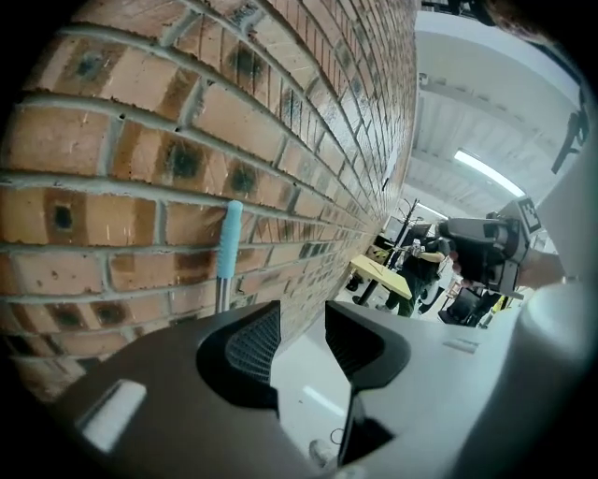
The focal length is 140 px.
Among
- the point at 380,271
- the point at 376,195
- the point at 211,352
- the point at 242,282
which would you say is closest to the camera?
the point at 211,352

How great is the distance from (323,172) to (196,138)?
0.778 ft

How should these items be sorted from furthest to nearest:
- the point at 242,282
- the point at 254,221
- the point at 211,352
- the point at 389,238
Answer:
the point at 389,238 → the point at 242,282 → the point at 254,221 → the point at 211,352

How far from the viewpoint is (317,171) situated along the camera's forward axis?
262 millimetres

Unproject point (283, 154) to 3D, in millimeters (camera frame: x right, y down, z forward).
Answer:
(-25, -116, 186)

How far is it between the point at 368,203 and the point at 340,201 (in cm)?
42.0

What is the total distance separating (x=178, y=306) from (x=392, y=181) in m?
1.700

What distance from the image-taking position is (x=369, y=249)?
235.9cm

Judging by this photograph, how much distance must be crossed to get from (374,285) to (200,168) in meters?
1.613

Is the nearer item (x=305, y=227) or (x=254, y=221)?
(x=254, y=221)

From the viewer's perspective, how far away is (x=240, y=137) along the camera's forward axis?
0.429 ft

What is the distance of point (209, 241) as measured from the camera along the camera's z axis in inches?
6.34

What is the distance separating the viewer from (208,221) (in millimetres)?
149

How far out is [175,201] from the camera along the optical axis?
4.35 inches

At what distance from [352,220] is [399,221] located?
11.670 feet

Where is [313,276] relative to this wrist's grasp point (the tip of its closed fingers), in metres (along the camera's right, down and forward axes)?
(0.044, 0.113, 0.451)

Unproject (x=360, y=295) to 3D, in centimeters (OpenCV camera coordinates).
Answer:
(99.0, 99.3, 215.2)

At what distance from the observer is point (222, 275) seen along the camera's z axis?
16.5 cm

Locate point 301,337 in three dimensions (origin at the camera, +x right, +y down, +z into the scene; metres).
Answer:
(0.006, 0.909, 1.104)

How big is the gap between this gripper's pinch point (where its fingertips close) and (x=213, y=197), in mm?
146

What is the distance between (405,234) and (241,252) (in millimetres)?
3667

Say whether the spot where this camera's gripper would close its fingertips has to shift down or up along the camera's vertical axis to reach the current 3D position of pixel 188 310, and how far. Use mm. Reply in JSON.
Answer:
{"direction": "down", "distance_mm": 62}

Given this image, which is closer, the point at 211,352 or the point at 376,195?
the point at 211,352

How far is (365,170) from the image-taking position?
1.562ft

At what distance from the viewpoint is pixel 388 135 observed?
522mm

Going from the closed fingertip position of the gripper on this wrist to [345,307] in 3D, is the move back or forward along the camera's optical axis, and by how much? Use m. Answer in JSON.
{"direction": "back", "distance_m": 0.025}

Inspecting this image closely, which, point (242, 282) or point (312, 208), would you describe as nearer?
point (242, 282)
